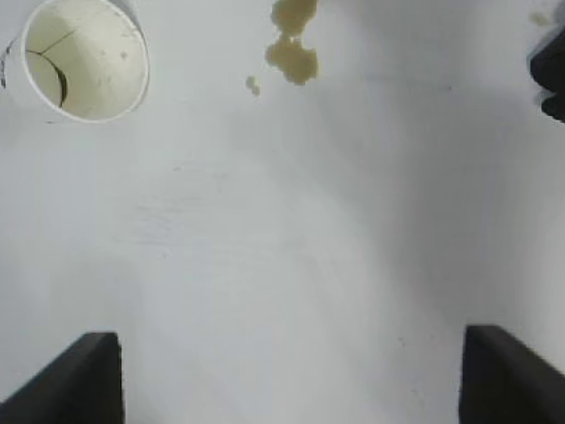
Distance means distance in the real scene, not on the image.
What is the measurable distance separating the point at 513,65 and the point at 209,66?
19.6 cm

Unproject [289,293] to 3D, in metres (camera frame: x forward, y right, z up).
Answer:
(0.427, 0.004, -0.049)

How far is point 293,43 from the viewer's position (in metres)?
0.40

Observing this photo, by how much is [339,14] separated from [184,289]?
0.699 ft

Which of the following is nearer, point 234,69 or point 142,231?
point 234,69

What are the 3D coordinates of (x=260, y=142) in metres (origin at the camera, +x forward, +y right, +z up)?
(0.428, -0.013, 0.042)

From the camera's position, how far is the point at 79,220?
1.799 ft

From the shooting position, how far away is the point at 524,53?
0.32 meters

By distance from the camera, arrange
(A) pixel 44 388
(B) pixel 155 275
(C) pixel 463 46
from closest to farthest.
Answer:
(A) pixel 44 388
(C) pixel 463 46
(B) pixel 155 275

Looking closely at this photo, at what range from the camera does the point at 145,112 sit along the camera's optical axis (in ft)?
1.61

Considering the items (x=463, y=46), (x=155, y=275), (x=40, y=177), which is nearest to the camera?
(x=463, y=46)

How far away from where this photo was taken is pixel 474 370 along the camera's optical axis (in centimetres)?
11.4

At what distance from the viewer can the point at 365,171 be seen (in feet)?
1.26

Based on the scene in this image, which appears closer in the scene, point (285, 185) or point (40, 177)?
point (285, 185)

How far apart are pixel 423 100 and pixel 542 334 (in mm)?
127

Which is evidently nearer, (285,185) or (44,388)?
(44,388)

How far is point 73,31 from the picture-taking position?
442 mm

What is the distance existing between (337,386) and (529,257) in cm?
13.9

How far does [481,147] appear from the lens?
342 millimetres

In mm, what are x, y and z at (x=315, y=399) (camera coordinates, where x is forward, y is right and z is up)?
(422, 20, -111)

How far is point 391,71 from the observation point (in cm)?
36.7

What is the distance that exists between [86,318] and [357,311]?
25.3cm

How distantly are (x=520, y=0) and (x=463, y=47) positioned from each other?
3.3cm
